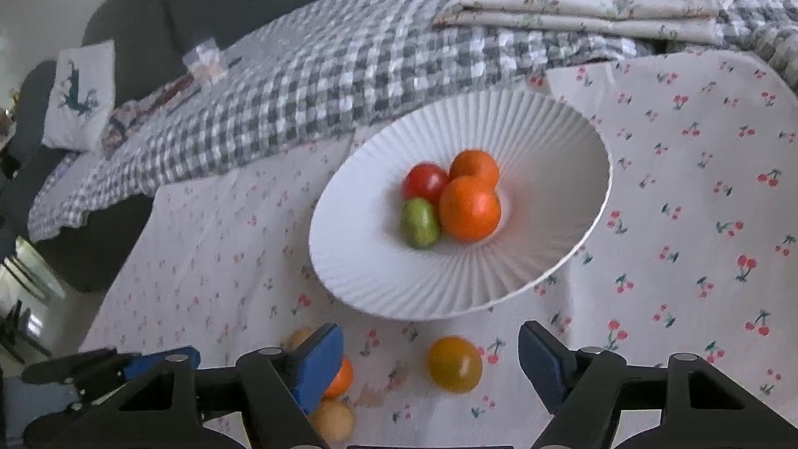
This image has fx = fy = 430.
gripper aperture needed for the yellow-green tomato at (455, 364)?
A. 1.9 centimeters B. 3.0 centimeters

B. 3.0 centimeters

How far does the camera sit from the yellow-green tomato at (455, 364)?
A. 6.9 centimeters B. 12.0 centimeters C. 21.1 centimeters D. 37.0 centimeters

C. 21.1 centimeters

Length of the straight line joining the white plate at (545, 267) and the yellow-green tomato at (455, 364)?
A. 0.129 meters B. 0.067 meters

B. 0.067 meters

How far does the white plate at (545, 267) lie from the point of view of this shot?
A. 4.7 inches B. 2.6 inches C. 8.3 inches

C. 8.3 inches

